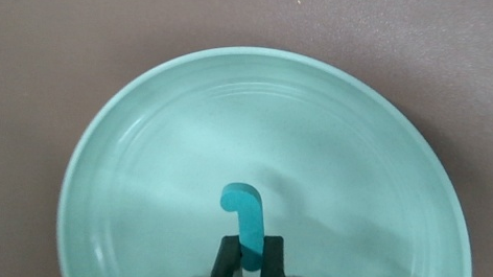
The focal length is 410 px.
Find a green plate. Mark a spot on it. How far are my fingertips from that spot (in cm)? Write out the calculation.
Where the fingertips would meet: at (251, 260), depth ≈ 16.4 cm
Green plate: at (358, 193), depth ≈ 19.0 cm
Ahead = object depth − fingertip depth = 19.0 − 16.4 = 2.6 cm
Right of the fingertips ≈ 4.9 cm
Down from the fingertips ≈ -2.2 cm
Distance = √(ahead² + right² + down²) = √(2.6² + 4.9² + (-2.2)²) = 6.0 cm
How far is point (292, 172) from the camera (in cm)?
19.6
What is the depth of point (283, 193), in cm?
19.8
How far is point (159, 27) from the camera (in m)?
0.206
